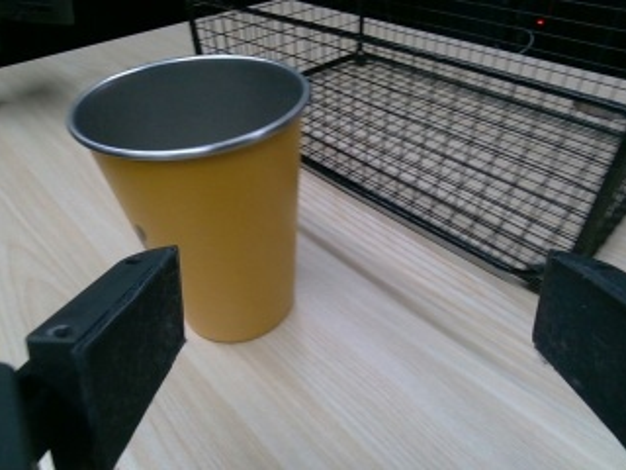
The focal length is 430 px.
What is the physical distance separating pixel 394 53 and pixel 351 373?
1.303ft

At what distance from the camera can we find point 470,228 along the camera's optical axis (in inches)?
10.29

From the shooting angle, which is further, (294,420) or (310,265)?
(310,265)

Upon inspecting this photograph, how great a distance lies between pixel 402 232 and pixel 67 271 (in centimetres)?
20.1

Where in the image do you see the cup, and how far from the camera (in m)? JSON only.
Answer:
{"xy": [200, 192], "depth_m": 0.138}

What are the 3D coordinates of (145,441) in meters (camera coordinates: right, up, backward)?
(-0.068, -0.084, -0.173)

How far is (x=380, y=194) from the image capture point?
0.950 ft

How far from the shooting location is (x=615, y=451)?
0.541 ft

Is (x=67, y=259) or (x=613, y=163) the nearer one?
(x=613, y=163)

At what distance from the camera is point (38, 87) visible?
46.0 cm

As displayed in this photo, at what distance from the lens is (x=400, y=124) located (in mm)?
366

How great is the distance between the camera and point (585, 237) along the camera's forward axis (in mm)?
184

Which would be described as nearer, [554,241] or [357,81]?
[554,241]

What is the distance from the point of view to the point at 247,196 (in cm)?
14.7

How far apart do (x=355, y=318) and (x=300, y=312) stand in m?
0.03

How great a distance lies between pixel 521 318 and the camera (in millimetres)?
213

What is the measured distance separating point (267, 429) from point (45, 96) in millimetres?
433

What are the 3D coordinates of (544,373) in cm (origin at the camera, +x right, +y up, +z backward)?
(10.5, -6.2, -19.0)
